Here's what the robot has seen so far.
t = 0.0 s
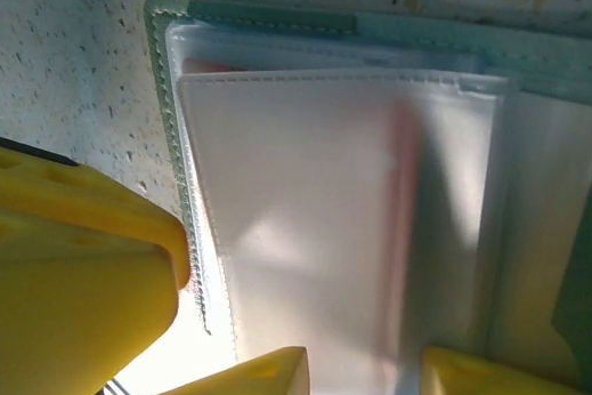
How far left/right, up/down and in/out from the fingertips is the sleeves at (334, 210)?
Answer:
Left by 0.6 cm, up by 3.5 cm and forward by 0.4 cm.
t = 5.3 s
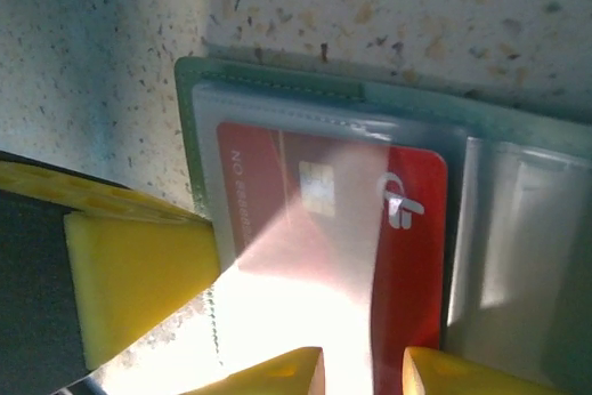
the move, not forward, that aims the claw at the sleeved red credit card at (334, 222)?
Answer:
Left by 0.6 cm and up by 2.8 cm.
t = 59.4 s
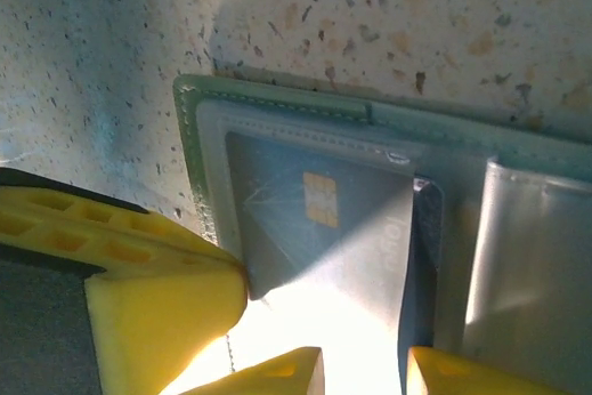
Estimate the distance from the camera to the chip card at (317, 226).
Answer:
~9.4 cm.
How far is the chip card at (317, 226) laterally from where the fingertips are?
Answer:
Left by 1.0 cm.
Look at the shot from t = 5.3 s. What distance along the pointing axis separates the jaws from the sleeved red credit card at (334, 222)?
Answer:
~1.3 cm.
